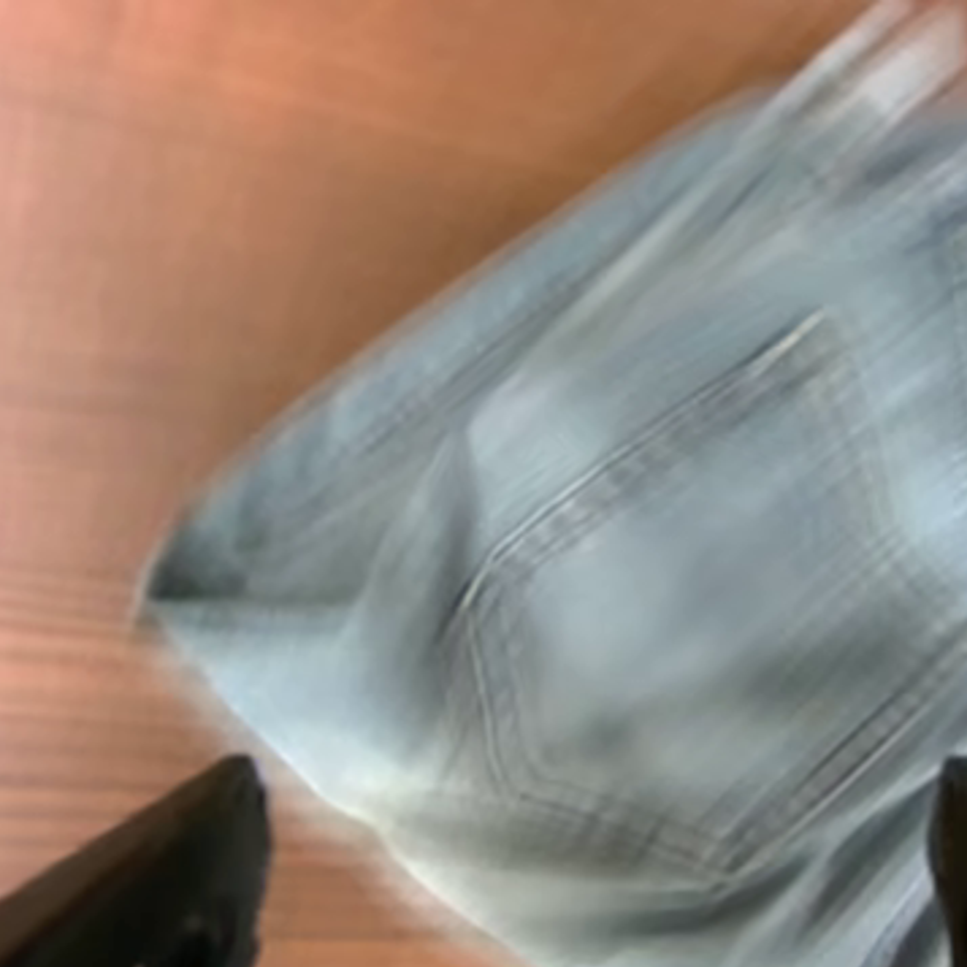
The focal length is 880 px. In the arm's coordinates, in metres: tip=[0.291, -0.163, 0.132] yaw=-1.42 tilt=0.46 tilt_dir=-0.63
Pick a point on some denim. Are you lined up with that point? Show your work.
Denim: pixel (754, 513)
Spot straight below the gripper: (422, 547)
Error right in the image ≈ 0.098 m
Error up in the image ≈ 0.004 m
Image right, in the arm's axes = (cos(yaw), sin(yaw)) = (cos(-1.42), sin(-1.42)) = (0.150, -0.989)
Image up, in the arm's axes = (-sin(yaw), cos(yaw)) = (0.989, 0.150)
Move = error right * image right + error up * image up = 0.098 * (0.150, -0.989) + 0.004 * (0.989, 0.150) = (0.019, -0.096) m
Goal = tip + move = (0.291, -0.163) + (0.019, -0.096) = (0.310, -0.259) m
Distance to move = sqrt(0.019^2 + (-0.096)^2) = 0.098 m
Lined up (within 0.02 m)? 0.098 >= 0.02, so no
